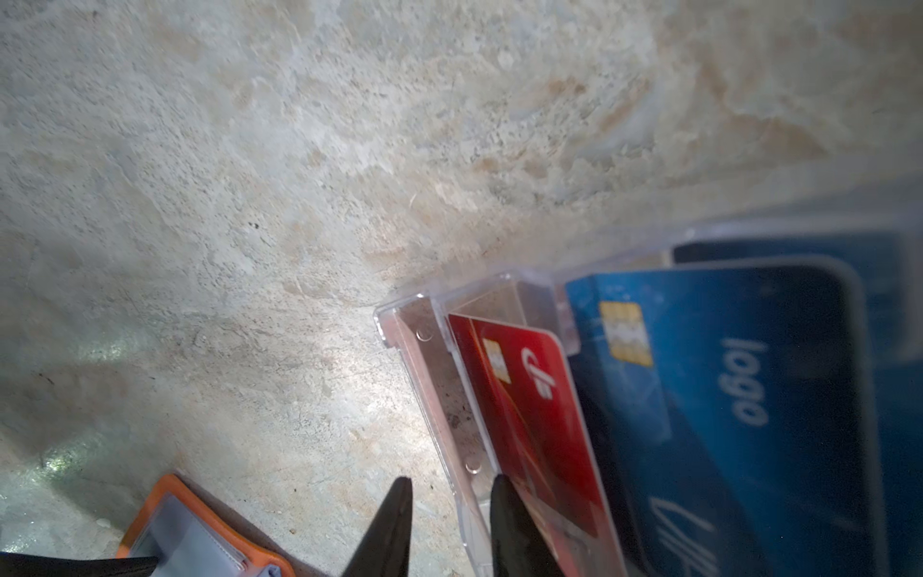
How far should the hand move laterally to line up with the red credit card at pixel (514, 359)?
1.7 centimetres to the right
